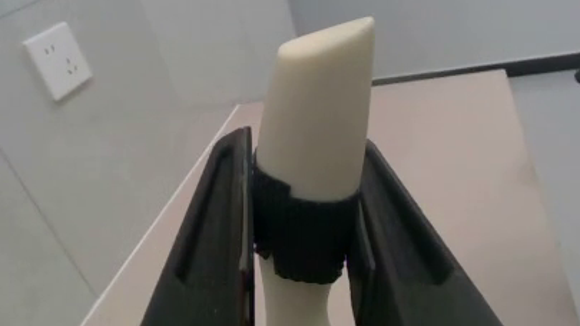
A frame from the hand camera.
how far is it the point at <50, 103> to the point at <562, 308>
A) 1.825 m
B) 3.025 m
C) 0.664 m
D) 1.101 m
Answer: C) 0.664 m
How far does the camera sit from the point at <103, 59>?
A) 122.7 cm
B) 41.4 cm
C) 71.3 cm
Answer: C) 71.3 cm
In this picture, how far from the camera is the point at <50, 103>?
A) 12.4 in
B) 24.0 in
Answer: B) 24.0 in
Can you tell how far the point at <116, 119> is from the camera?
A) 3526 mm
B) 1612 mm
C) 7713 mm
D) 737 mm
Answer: D) 737 mm
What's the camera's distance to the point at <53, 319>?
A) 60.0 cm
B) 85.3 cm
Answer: A) 60.0 cm
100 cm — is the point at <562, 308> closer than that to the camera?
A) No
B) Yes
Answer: B) Yes
